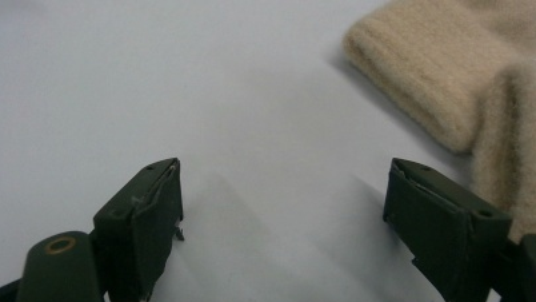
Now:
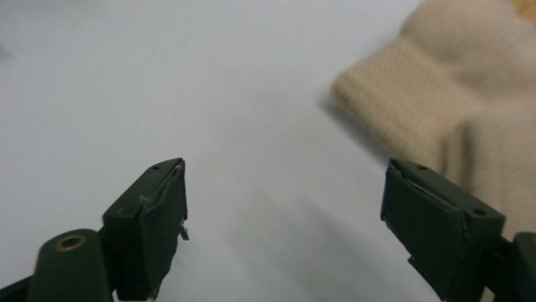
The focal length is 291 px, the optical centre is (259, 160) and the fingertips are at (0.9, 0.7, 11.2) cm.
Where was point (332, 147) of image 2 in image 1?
[344, 106]
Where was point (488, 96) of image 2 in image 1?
[532, 46]
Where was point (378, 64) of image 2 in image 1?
[399, 9]
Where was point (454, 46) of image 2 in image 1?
out of view
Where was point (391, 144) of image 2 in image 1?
[414, 100]
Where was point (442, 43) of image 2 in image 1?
out of view
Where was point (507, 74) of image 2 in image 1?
out of view
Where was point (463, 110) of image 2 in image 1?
[502, 59]
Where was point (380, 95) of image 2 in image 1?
[402, 44]
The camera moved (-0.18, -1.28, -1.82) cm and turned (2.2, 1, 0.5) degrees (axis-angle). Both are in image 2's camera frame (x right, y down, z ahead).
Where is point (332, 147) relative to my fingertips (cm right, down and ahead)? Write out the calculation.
Same point in image 1: (344, 106)
Lens distortion: small
Corrected for the turn = (344, 106) rotated by (-2.2, -1, -0.5) degrees = (338, 117)
Disparity in y = 117 - 147 = -30 px
Pixels from centre = 117 - 160 = -43 px
Depth = (focal length * move down - pixels from centre * move ahead) / disparity = (291 * (-1.28) - (-43) * (-1.82)) / (-30) = (-372.48 - 78.26) / (-30) = -450.74 / (-30) = 15.0 cm
Right of the camera = (x - centre x) * depth / focal length = (332 - 259) * 15.0 / 291 = 3.8 cm
Down from the camera = (y - centre y) * depth / focal length = (147 - 160) * 15.0 / 291 = -0.7 cm
Offset = (right, down, depth) - fingertips = (3.8, -0.7, 15.0) - (0.9, 0.7, 11.2) = (2.9, -1.4, 3.8) cm
Between the fingers? no
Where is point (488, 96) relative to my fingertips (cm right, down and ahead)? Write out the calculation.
Same point in image 1: (532, 46)
Lens distortion: small
Corrected for the turn = (532, 46) rotated by (-2.2, -1, -0.5) degrees = (518, 58)
Disparity in y = 58 - 96 = -38 px
Pixels from centre = 58 - 160 = -102 px
Depth = (focal length * move down - pixels from centre * move ahead) / disparity = (291 * (-1.28) - (-102) * (-1.82)) / (-38) = (-372.48 - 185.64) / (-38) = -558.12 / (-38) = 14.7 cm
Right of the camera = (x - centre x) * depth / focal length = (488 - 259) * 14.7 / 291 = 11.6 cm
Down from the camera = (y - centre y) * depth / focal length = (96 - 160) * 14.7 / 291 = -3.2 cm
Offset = (right, down, depth) - fingertips = (11.6, -3.2, 14.7) - (0.9, 0.7, 11.2) = (10.7, -3.9, 3.5) cm
Between the fingers? no
